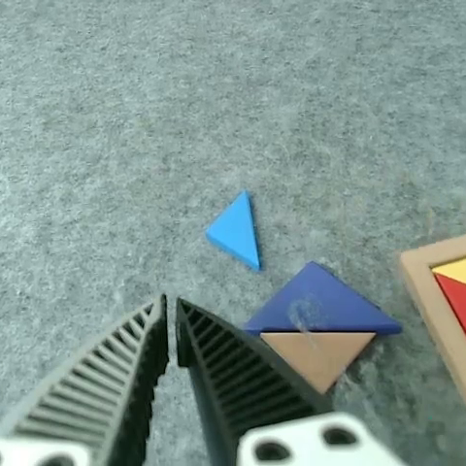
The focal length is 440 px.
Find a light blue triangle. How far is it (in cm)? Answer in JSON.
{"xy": [235, 233], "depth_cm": 21.8}
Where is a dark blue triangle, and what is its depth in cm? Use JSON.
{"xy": [322, 305], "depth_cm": 18.8}
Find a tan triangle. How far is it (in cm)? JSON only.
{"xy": [320, 355], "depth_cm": 17.7}
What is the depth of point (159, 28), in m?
0.333
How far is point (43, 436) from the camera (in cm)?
7.8
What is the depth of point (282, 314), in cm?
18.9
